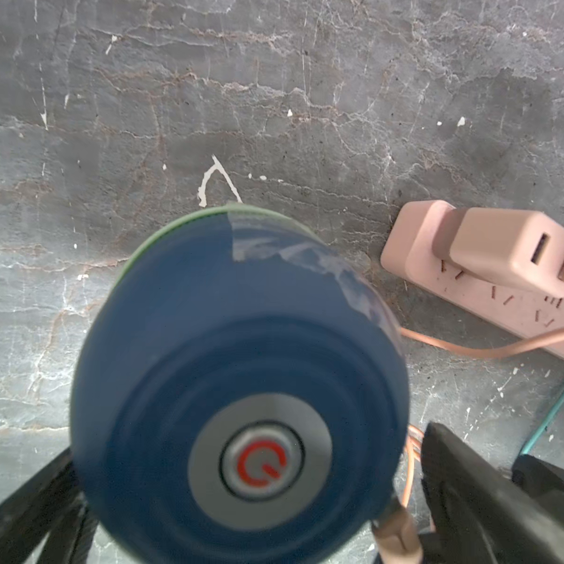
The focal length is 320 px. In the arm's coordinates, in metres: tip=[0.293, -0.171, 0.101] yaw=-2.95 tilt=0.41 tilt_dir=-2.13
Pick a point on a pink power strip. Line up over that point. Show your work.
Pink power strip: at (530, 314)
Where the gripper would land: (265, 448)
Error right in the image ~ 0.192 m
Error up in the image ~ 0.004 m
Image right, in the arm's axes = (cos(yaw), sin(yaw)) = (cos(-2.95), sin(-2.95)) = (-0.982, -0.190)
Image up, in the arm's axes = (-sin(yaw), cos(yaw)) = (0.190, -0.982)
Move = error right * image right + error up * image up = 0.192 * (-0.982, -0.190) + 0.004 * (0.190, -0.982) = (-0.188, -0.040) m
Target = tip + move = (0.293, -0.171) + (-0.188, -0.040) = (0.105, -0.211) m
Length of the move = sqrt((-0.188)**2 + (-0.040)**2) = 0.192 m
Lined up before moving (within 0.02 m)? 0.192 >= 0.02, so no
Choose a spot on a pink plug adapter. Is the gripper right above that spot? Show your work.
Pink plug adapter: at (483, 257)
Where the gripper would land: (265, 448)
Error right in the image ~ 0.111 m
Error up in the image ~ 0.046 m
Image right, in the arm's axes = (cos(yaw), sin(yaw)) = (cos(-2.95), sin(-2.95)) = (-0.982, -0.190)
Image up, in the arm's axes = (-sin(yaw), cos(yaw)) = (0.190, -0.982)
Move = error right * image right + error up * image up = 0.111 * (-0.982, -0.190) + 0.046 * (0.190, -0.982) = (-0.100, -0.066) m
Target = tip + move = (0.293, -0.171) + (-0.100, -0.066) = (0.193, -0.237) m
Length of the move = sqrt((-0.100)**2 + (-0.066)**2) = 0.120 m
Lined up (within 0.02 m)? 0.120 >= 0.02, so no
